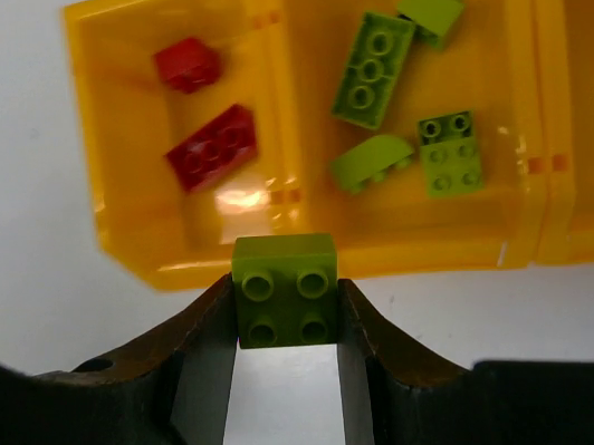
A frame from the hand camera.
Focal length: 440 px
Question: From the tips of the fingers, how far is it to the lime green brick located at (x=284, y=273)?
Options: 1.8 cm | 3.4 cm
Answer: 1.8 cm

